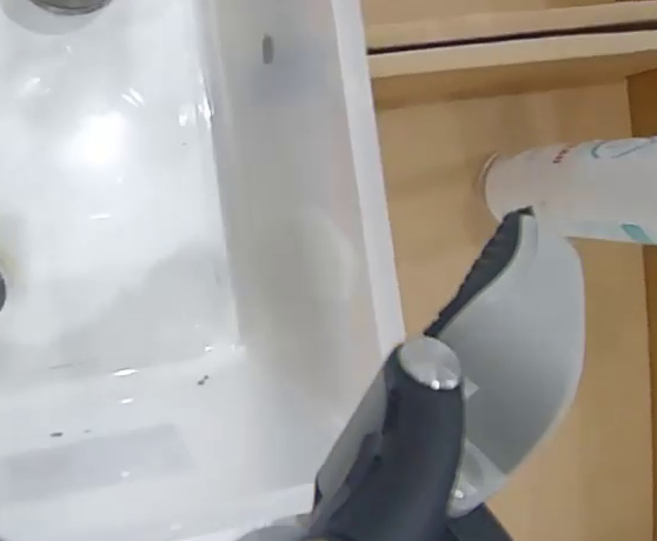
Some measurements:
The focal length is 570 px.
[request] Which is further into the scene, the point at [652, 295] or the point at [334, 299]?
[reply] the point at [652, 295]
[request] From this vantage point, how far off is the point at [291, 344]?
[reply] 216 mm
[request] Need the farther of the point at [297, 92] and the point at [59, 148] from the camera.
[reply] the point at [59, 148]
